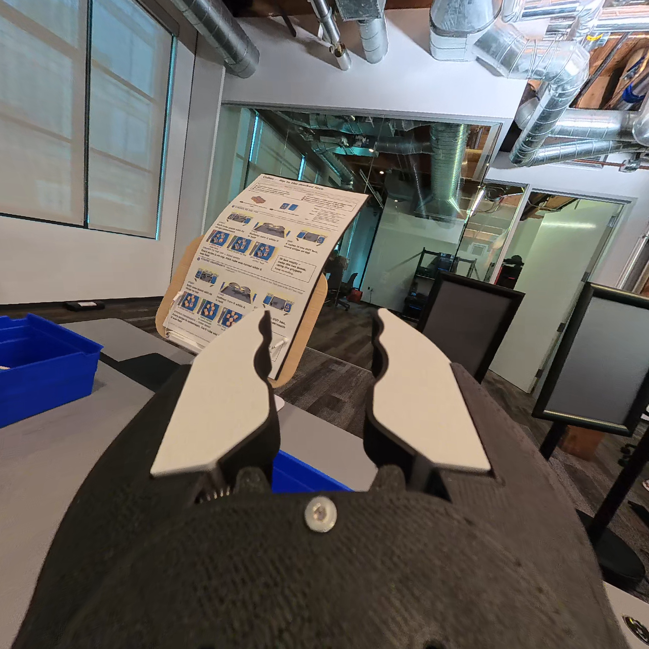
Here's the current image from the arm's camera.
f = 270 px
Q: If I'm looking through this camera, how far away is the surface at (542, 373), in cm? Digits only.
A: 358.6
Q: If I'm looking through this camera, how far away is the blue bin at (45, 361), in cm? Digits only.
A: 42.3
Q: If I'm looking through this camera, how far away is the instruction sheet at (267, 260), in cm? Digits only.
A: 52.6
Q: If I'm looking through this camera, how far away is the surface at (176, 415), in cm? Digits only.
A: 7.4
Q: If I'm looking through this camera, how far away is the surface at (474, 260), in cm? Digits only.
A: 490.0
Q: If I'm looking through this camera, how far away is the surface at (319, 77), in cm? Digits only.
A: 263.0
